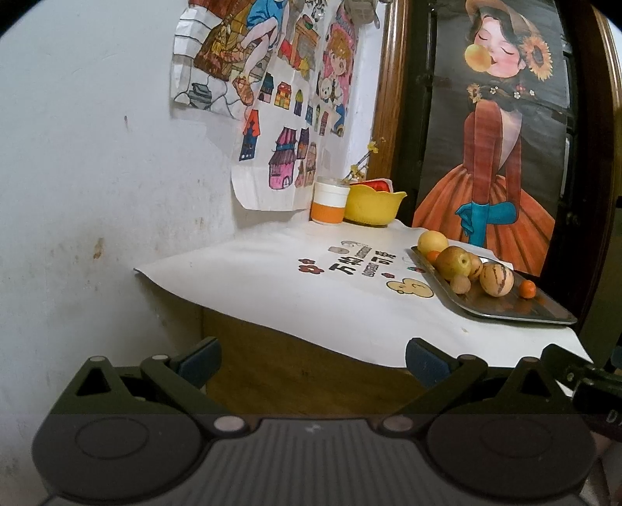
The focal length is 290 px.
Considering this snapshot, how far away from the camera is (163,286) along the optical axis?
239 mm

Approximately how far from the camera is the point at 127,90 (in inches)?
7.37

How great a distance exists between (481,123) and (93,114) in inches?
46.47

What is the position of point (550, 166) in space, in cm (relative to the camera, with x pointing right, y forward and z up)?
(94.7, 80.3, 40.9)

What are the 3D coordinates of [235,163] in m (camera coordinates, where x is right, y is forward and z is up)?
(-0.111, 0.381, 0.151)

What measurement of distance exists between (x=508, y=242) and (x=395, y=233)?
1.974ft

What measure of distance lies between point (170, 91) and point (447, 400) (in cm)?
33.6

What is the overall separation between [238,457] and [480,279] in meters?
0.412

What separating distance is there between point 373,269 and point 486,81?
1050 mm

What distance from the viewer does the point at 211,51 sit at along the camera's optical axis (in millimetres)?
258

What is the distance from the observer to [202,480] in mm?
38

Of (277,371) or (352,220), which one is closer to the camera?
(277,371)

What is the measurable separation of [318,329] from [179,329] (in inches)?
8.43

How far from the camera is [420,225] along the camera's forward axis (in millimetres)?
1082

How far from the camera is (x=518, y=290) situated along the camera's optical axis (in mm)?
373

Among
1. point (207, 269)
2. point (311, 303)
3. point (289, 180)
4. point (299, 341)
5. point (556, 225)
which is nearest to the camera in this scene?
point (299, 341)

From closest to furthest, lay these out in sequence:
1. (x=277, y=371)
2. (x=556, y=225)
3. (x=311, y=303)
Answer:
(x=277, y=371) → (x=311, y=303) → (x=556, y=225)

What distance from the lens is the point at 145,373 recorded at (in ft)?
0.252

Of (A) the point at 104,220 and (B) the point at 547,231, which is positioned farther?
(B) the point at 547,231

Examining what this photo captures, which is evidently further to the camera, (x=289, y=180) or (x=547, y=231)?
(x=547, y=231)

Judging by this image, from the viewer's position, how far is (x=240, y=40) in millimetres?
291

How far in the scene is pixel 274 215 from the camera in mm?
522

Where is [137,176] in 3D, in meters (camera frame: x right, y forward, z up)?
(-0.175, 0.238, 0.093)
